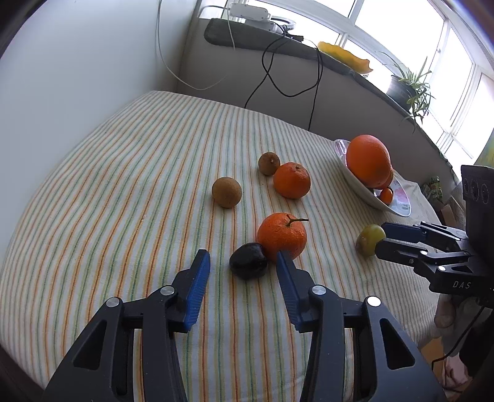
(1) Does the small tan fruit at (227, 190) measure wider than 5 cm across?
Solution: no
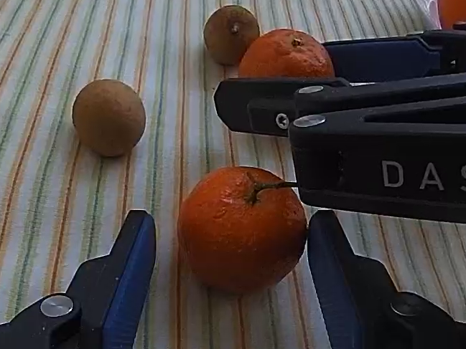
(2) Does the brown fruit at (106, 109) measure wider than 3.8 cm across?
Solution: no
